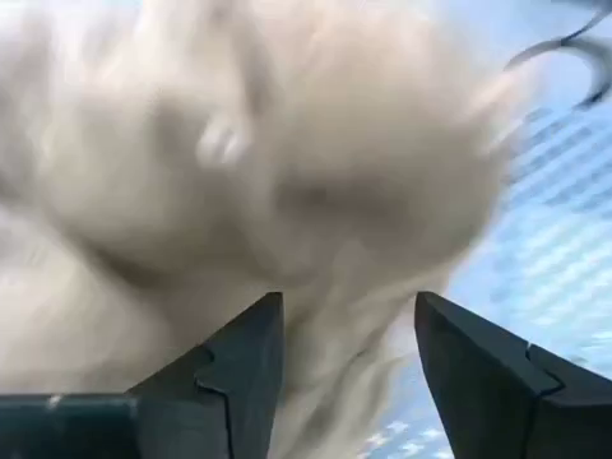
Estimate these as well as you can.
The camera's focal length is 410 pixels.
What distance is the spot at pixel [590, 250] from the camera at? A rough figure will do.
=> 22 centimeters
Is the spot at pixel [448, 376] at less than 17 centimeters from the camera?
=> yes
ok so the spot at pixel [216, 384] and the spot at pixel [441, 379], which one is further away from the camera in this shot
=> the spot at pixel [441, 379]
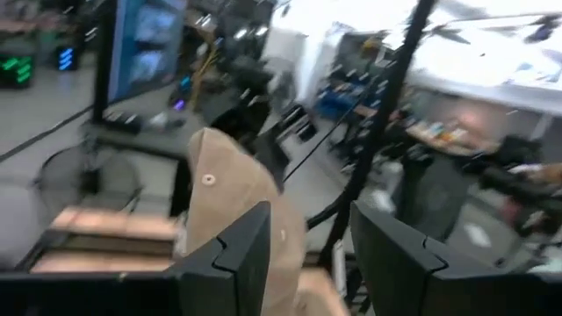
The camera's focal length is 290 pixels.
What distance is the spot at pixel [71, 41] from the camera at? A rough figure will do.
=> 465 centimeters
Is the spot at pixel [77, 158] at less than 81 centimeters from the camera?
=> no
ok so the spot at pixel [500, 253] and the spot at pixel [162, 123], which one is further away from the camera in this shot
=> the spot at pixel [500, 253]
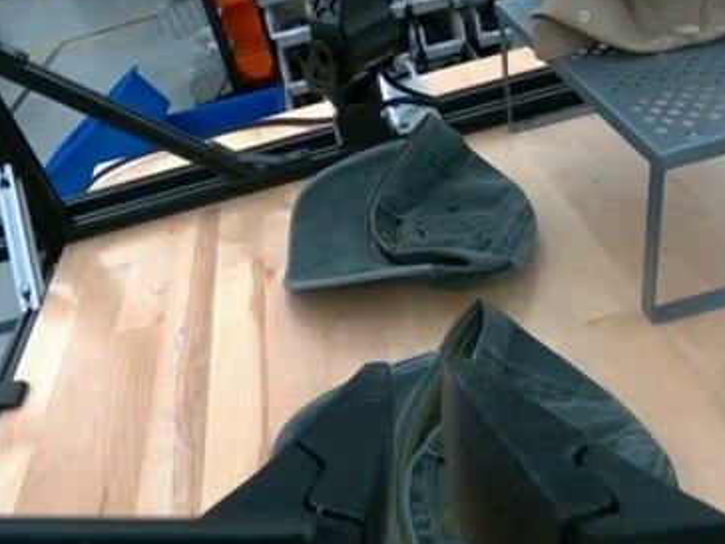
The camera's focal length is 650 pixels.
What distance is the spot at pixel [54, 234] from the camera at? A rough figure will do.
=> 71 centimeters
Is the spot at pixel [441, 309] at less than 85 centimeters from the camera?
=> yes
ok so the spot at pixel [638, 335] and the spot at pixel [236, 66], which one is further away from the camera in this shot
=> the spot at pixel [236, 66]
